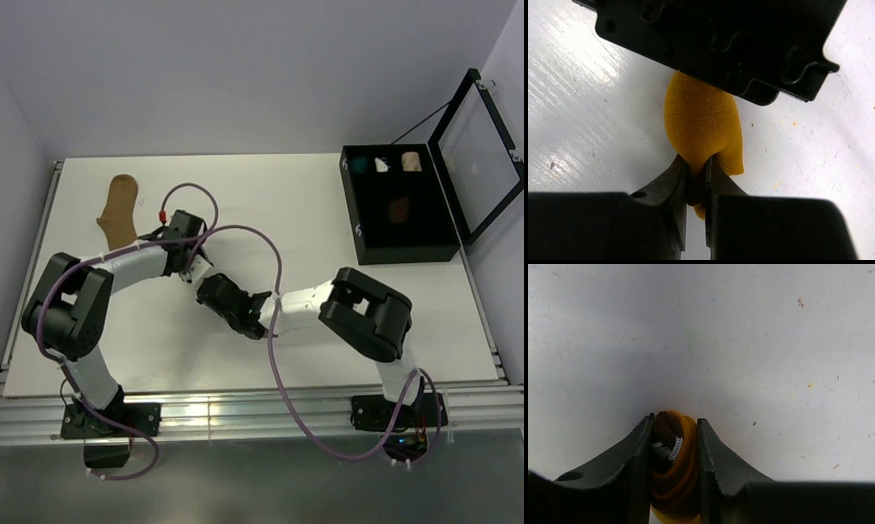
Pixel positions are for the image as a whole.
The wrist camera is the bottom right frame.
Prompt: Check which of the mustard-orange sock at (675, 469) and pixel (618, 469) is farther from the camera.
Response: mustard-orange sock at (675, 469)

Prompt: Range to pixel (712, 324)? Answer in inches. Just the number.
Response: 5.6

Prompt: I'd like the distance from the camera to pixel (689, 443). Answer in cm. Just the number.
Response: 13.3

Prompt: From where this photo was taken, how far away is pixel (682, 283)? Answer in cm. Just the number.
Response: 12.7

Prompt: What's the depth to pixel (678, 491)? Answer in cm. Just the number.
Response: 12.5

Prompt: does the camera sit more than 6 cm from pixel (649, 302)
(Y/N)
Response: Y.

